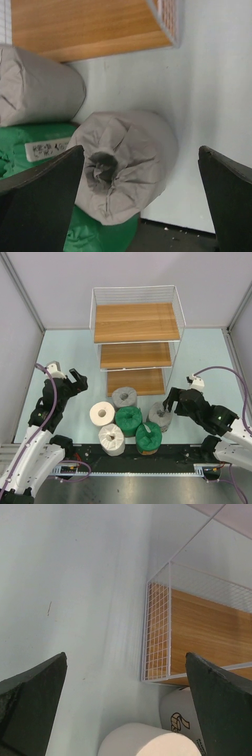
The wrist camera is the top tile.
Left or right of the claw is the green roll near (19, 147)?
Left.
What distance separates the green roll near (19, 147) from the camera?
22.0 cm.
